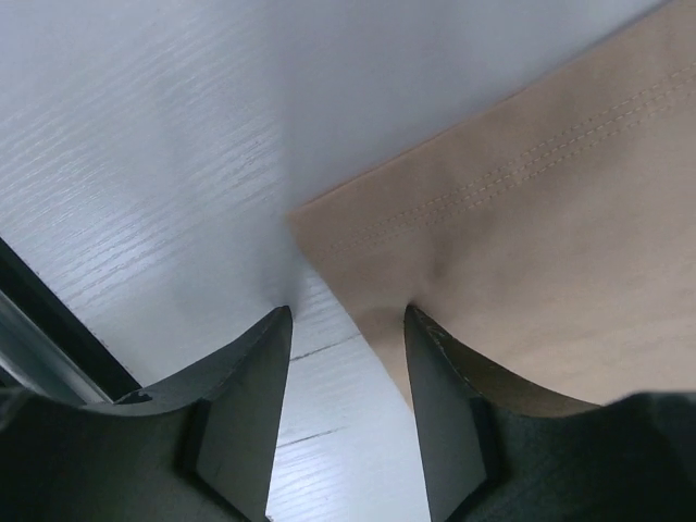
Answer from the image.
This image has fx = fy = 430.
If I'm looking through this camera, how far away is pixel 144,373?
About 16.5 centimetres
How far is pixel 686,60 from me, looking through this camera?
About 10.5 centimetres
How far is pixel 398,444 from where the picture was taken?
About 18.2 centimetres
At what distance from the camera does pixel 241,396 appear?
About 8.8 centimetres
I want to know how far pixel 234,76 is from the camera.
About 11.4 centimetres
